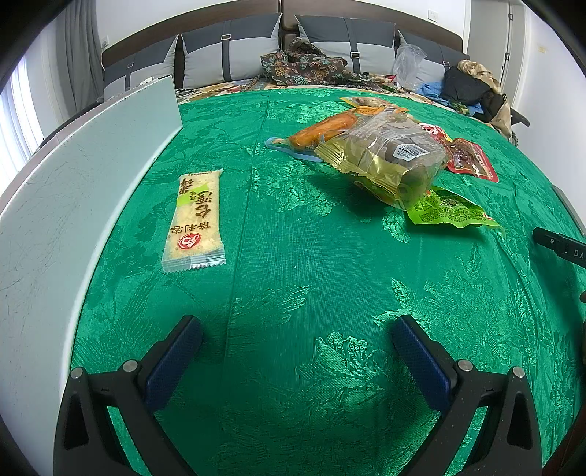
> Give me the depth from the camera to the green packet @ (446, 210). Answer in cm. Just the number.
14.3
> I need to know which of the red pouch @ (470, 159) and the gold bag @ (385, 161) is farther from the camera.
red pouch
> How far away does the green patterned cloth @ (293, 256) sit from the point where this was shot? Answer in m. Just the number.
0.142
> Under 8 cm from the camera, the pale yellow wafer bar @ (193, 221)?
no
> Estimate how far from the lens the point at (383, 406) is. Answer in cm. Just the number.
8.6
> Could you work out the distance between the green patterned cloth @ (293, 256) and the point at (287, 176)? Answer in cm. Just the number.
8.9
